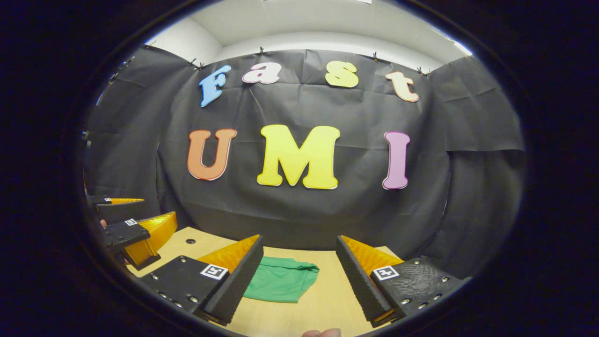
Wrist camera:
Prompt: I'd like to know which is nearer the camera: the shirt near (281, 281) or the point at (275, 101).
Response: the shirt near (281, 281)

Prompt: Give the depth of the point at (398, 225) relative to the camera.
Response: 593 millimetres

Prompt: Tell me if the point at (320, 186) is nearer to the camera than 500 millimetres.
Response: no

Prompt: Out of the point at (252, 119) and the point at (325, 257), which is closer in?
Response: the point at (325, 257)

